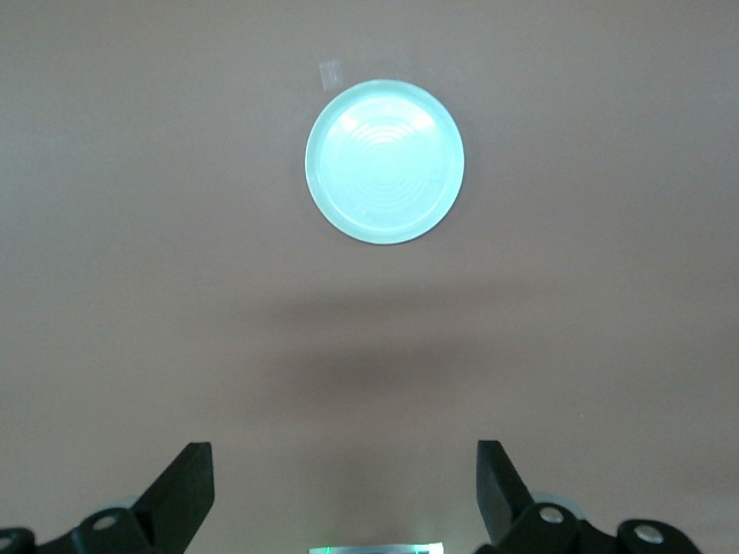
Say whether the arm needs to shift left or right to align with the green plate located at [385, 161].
For the green plate located at [385, 161], it's right.
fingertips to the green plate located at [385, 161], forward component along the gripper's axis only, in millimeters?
About 383 mm along the axis.
